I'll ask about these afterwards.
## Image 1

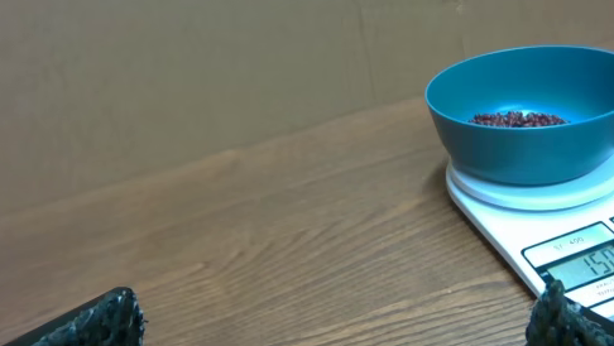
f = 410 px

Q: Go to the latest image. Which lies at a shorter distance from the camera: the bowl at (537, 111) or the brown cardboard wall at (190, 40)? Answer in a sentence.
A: The bowl is closer to the camera.
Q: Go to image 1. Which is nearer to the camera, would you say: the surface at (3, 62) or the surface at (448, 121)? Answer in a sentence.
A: The surface at (448, 121) is in front.
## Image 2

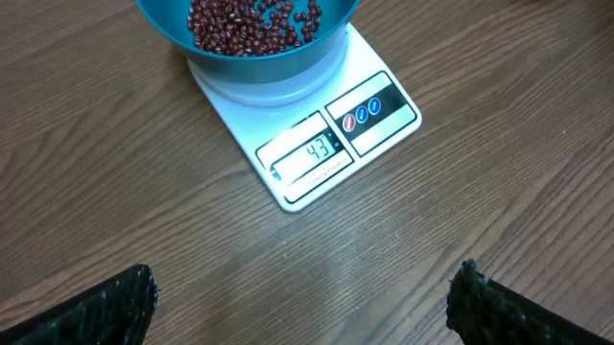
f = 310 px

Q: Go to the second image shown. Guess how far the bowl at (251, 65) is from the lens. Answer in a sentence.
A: It's about 20.2 cm away.
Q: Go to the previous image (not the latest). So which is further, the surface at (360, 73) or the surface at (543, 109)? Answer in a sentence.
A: The farther one is the surface at (360, 73).
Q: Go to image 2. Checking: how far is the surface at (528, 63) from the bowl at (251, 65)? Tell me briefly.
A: Roughly 28.8 cm.
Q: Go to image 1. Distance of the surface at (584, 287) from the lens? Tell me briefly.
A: Around 24.4 cm.
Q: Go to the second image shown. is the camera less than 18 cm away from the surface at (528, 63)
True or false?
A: False
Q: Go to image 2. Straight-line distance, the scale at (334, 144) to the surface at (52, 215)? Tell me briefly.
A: Roughly 25.2 cm in a straight line.
